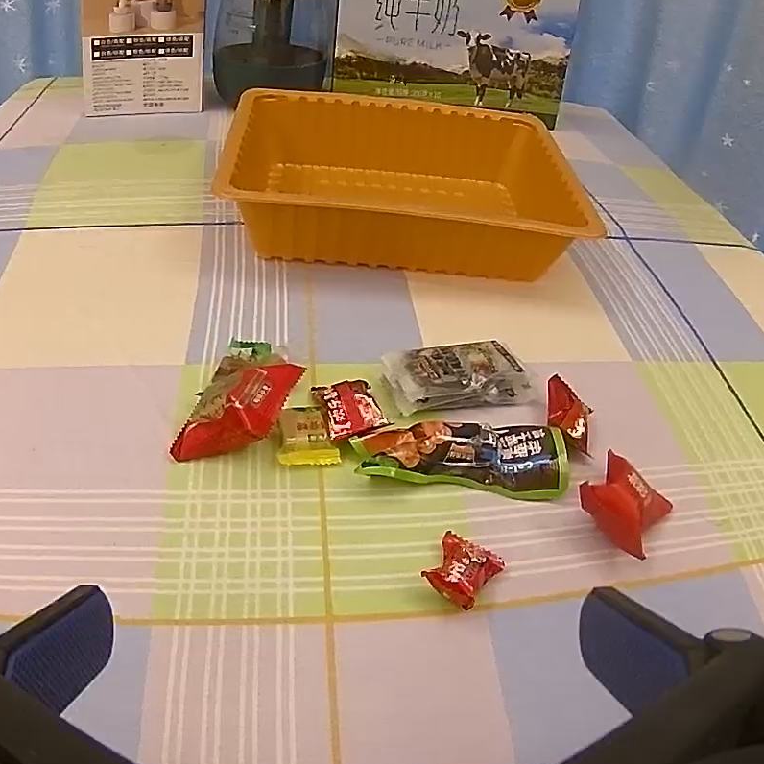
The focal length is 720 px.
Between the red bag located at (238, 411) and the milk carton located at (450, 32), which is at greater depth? the milk carton
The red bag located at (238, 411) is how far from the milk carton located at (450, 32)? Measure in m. roughly 0.580 m
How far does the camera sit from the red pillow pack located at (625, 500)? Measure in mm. roughly 325 mm
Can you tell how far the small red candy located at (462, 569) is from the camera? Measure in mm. roughly 308 mm
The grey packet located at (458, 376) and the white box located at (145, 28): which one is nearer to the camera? the grey packet
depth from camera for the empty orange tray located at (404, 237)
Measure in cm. roughly 48.2 cm
